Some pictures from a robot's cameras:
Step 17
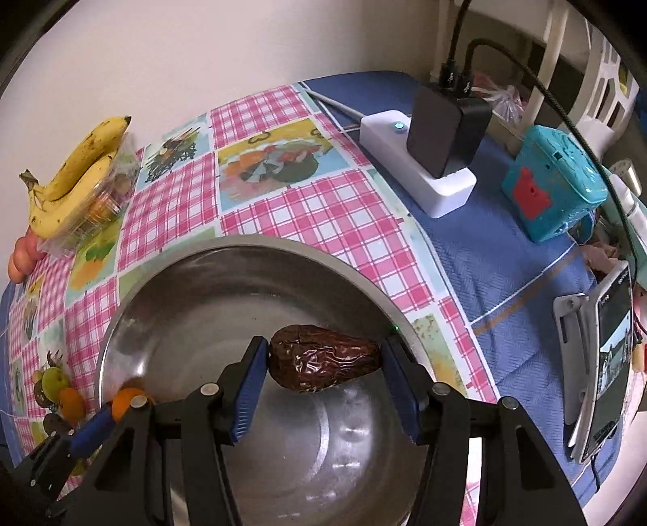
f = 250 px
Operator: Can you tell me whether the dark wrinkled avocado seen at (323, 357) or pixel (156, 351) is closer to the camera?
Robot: That's the dark wrinkled avocado seen at (323, 357).
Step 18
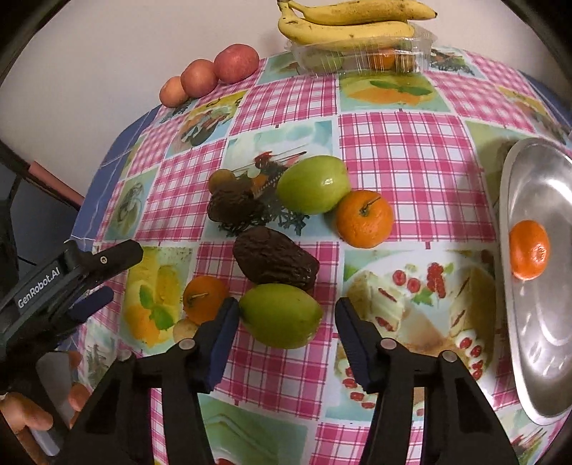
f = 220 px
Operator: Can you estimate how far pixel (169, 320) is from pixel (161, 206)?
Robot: About 13.7 centimeters apart.
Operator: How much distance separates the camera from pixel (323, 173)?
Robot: Pixel (323, 173) sits about 12.9 centimeters away.
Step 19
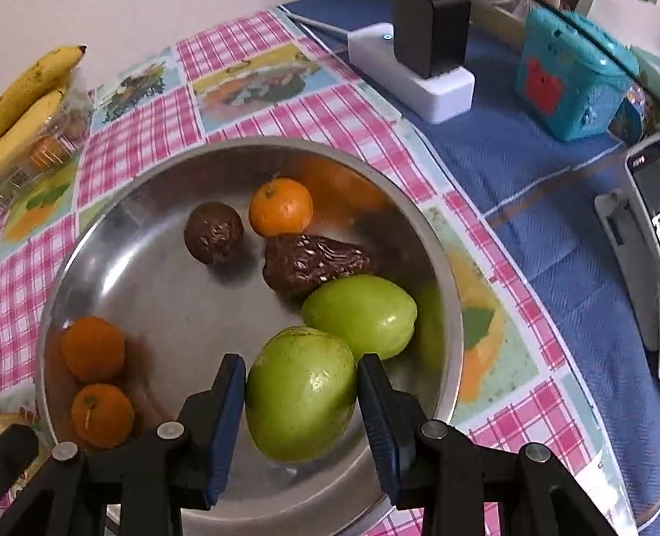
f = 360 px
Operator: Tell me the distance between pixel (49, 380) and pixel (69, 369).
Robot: Roughly 1.5 centimeters in a straight line.
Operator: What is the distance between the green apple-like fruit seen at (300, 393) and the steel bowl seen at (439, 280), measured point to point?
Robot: It's about 8.1 centimeters.
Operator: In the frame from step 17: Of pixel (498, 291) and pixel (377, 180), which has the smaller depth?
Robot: Pixel (498, 291) is in front.
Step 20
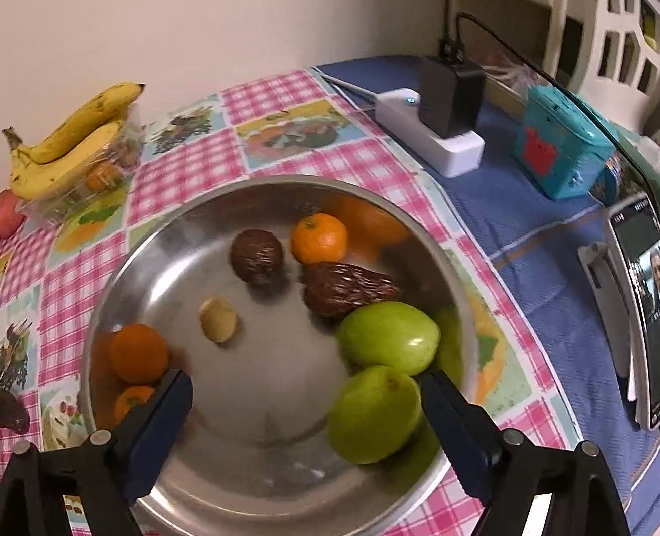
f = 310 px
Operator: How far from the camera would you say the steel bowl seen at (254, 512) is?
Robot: The camera is 12.3 centimeters from the steel bowl seen at (254, 512).
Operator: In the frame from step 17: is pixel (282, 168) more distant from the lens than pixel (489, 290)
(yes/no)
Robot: Yes.
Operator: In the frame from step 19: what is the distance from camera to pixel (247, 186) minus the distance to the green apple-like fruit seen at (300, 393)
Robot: 10.7 centimeters behind.
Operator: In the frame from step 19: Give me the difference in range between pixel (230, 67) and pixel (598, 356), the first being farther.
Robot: It's 16.1 centimeters deeper.
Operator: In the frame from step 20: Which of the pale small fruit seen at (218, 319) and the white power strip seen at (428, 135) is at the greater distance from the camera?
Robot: The white power strip sits farther back.
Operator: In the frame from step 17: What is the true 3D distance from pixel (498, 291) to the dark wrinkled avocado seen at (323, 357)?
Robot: My estimate is 13.6 centimeters.
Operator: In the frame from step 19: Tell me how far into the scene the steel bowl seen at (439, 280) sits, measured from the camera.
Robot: I'd say 15.2 centimeters.
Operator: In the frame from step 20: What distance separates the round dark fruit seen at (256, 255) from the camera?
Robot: The depth is 18.5 centimeters.
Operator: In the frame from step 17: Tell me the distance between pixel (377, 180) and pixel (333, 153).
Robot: I'd say 5.2 centimeters.
